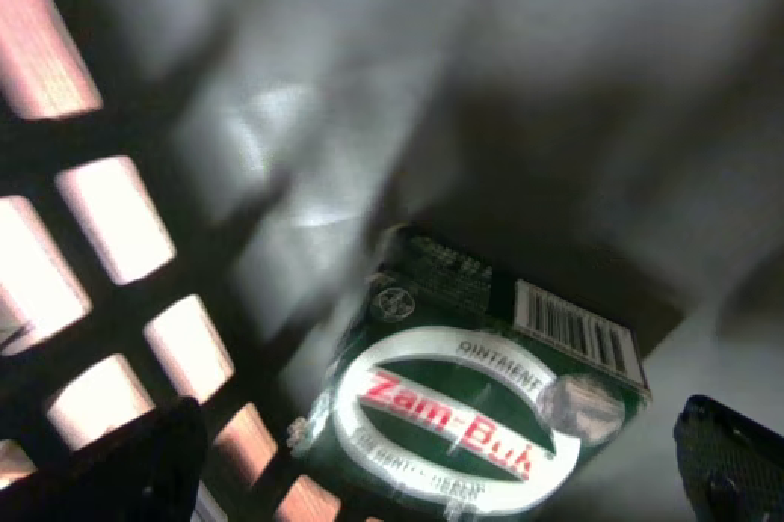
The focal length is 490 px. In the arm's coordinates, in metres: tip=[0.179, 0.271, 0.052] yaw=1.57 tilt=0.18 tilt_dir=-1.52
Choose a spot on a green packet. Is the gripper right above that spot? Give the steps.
Green packet: at (487, 383)
Spot straight below the gripper: (439, 384)
Offset right in the image ≈ 0.010 m
Offset up in the image ≈ 0.002 m
Image right, in the arm's axes = (cos(yaw), sin(yaw)) = (cos(1.57), sin(1.57)) = (0.001, 1.000)
Image up, in the arm's axes = (-sin(yaw), cos(yaw)) = (-1.000, 0.001)
Move = offset right × image right + offset up × image up = 0.010 × (0.001, 1.000) + 0.002 × (-1.000, 0.001) = (-0.002, 0.010) m
New position = tip + move = (0.179, 0.271) + (-0.002, 0.010) = (0.177, 0.281) m
Length of the move = √((-0.002)² + 0.010²) = 0.010 m
Lined up (within 0.02 m)? 0.010 < 0.02, so yes
